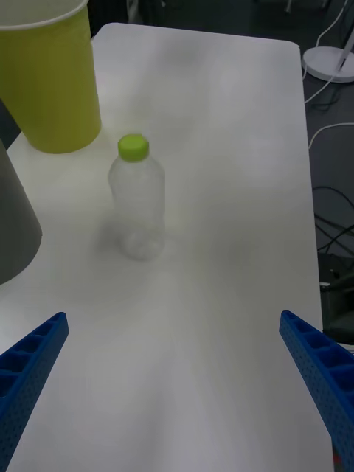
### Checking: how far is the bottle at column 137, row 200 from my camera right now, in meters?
~0.328 m

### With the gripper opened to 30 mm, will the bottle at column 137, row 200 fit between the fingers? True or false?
False

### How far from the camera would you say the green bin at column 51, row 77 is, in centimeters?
~44.7 cm

